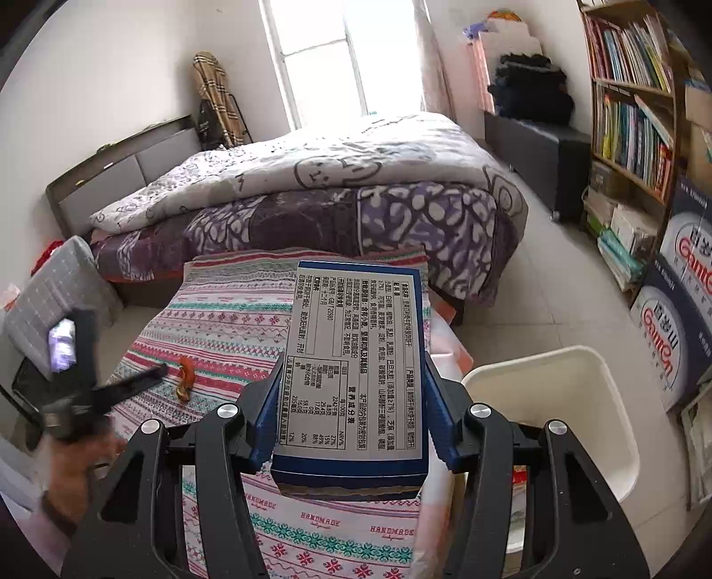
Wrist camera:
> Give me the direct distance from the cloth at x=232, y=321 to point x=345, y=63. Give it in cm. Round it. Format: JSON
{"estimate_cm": 253}
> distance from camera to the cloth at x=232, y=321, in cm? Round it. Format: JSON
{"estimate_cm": 44}
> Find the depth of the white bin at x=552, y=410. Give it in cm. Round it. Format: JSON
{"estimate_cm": 31}
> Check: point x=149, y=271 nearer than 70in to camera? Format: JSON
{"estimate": true}
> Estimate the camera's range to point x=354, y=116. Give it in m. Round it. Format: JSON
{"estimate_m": 2.21}
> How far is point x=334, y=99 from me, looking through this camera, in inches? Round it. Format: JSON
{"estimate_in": 83}
